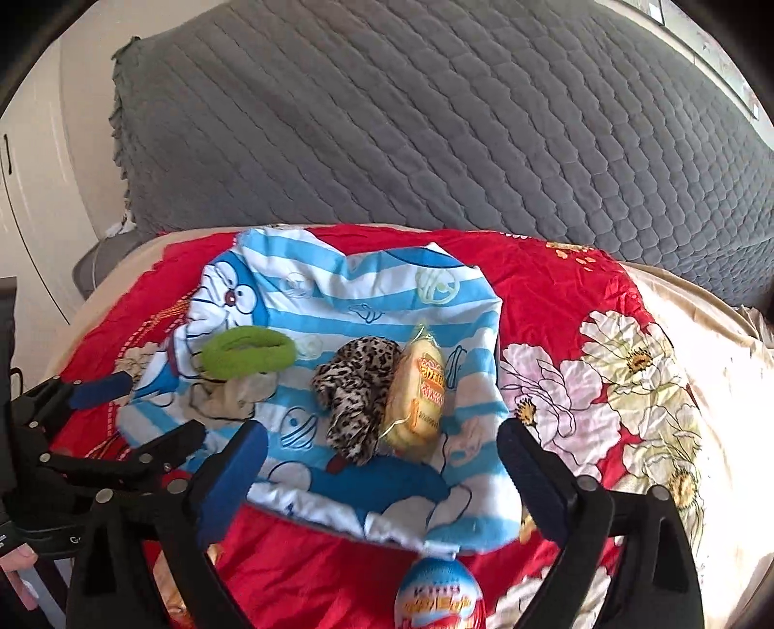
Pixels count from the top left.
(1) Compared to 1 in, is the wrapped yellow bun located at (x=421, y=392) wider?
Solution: yes
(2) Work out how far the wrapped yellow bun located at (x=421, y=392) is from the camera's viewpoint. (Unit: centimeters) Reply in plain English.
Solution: Measured from the camera, the wrapped yellow bun located at (x=421, y=392) is 19.7 cm away.
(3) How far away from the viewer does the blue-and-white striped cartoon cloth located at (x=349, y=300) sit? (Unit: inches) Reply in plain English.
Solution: Seen from the camera, the blue-and-white striped cartoon cloth located at (x=349, y=300) lies at a depth of 11.0 in.
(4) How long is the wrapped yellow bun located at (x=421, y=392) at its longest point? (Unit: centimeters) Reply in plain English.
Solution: The span of the wrapped yellow bun located at (x=421, y=392) along its longest direction is 9.3 cm.
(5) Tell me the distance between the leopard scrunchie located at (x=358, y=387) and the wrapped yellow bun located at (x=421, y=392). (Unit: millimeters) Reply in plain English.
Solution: As the crow flies, the leopard scrunchie located at (x=358, y=387) to the wrapped yellow bun located at (x=421, y=392) is 49 mm.
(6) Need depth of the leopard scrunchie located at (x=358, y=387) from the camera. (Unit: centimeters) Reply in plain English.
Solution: In this image, the depth of the leopard scrunchie located at (x=358, y=387) is roughly 21.9 cm.
